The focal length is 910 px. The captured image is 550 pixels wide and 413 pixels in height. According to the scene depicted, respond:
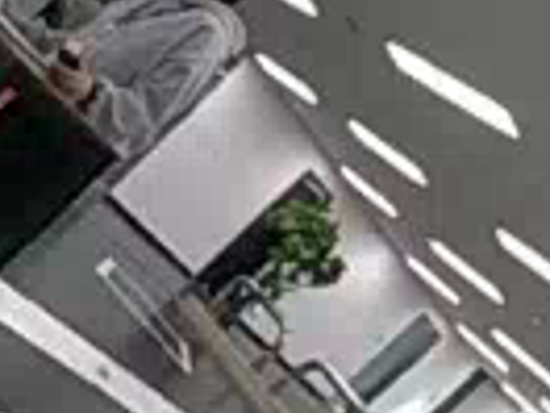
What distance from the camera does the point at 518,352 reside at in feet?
27.485

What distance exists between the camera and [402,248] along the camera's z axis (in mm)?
8515

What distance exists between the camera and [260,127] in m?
7.905

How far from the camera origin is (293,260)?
7951mm

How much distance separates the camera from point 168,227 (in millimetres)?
7668

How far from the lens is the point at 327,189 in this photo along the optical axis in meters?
8.345
